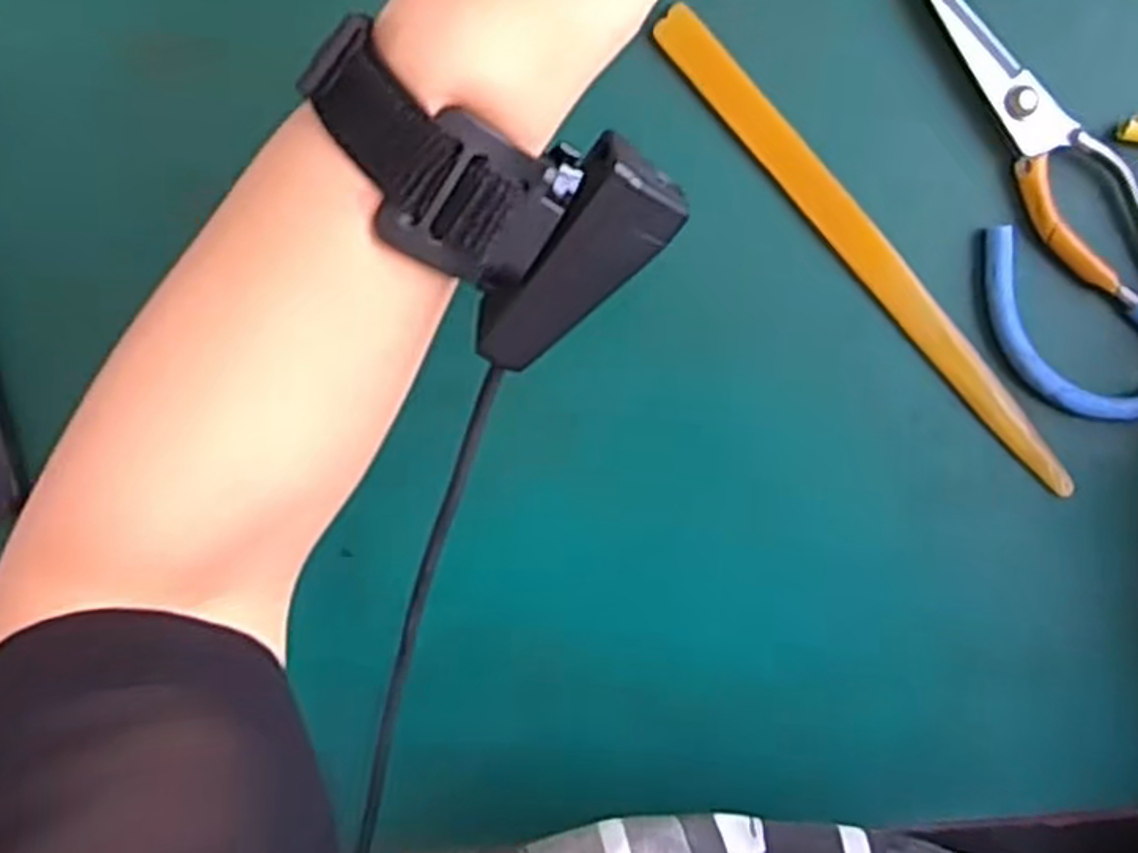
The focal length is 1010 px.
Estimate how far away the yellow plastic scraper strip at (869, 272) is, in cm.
37.5
